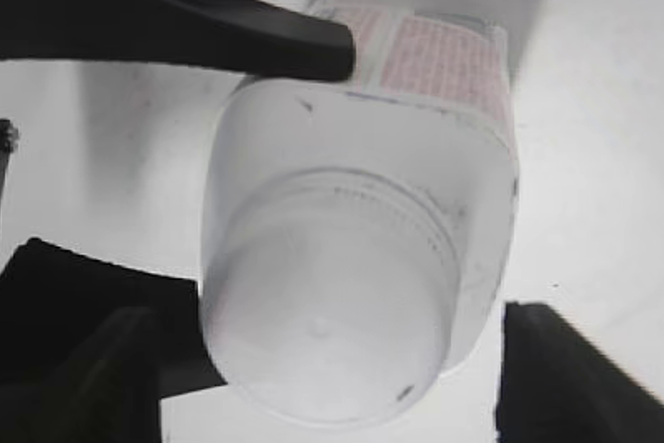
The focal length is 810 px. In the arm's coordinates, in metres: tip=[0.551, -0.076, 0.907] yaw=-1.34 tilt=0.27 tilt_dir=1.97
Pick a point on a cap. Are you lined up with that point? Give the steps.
Cap: at (327, 328)
Spot straight below the gripper: (331, 365)
Error right in the image ≈ -0.001 m
Error up in the image ≈ 0.006 m
Image right, in the arm's axes = (cos(yaw), sin(yaw)) = (cos(-1.34), sin(-1.34)) = (0.229, -0.973)
Image up, in the arm's axes = (-sin(yaw), cos(yaw)) = (0.973, 0.229)
Move = error right · image right + error up · image up = -0.001 · (0.229, -0.973) + 0.006 · (0.973, 0.229) = (0.006, 0.002) m
Target = tip + move = (0.551, -0.076) + (0.006, 0.002) = (0.557, -0.074) m
Distance to move = √(0.006² + 0.002²) = 0.006 m
Lined up (within 0.02 m)? 0.006 < 0.02, so yes
